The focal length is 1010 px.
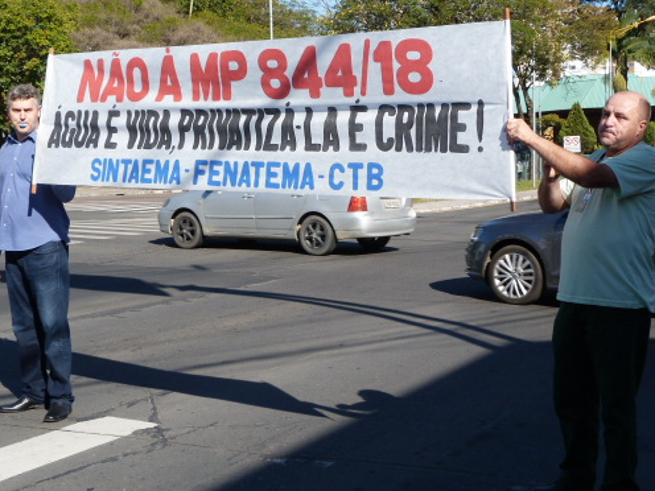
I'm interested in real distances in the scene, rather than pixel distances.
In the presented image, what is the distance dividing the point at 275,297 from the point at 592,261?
7668mm

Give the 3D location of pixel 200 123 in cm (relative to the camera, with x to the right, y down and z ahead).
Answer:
(-81, -78, 641)

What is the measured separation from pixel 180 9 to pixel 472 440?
55205 mm

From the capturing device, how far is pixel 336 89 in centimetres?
575

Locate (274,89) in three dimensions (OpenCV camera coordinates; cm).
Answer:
(-32, -94, 604)

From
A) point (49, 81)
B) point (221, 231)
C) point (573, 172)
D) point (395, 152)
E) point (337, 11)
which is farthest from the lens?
point (337, 11)

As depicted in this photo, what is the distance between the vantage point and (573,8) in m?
53.7

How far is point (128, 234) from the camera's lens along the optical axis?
21.6 m

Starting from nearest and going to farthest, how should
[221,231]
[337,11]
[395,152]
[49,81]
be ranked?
1. [395,152]
2. [49,81]
3. [221,231]
4. [337,11]

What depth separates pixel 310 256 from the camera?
55.3 ft

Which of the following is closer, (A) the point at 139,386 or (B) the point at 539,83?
(A) the point at 139,386

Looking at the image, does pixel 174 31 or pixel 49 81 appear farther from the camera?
pixel 174 31

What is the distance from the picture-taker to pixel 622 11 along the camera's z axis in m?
78.7

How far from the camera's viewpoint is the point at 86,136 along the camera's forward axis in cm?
673

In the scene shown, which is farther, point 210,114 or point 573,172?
point 210,114

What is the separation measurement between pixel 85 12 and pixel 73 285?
42.9 meters

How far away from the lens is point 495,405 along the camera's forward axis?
21.9 feet

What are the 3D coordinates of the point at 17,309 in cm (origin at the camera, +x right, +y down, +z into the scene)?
(-191, 40, 624)

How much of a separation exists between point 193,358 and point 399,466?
3356mm

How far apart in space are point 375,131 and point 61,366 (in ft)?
7.92

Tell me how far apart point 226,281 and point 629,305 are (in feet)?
31.0

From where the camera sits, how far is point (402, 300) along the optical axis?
11.6m

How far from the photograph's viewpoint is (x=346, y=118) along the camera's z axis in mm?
5755
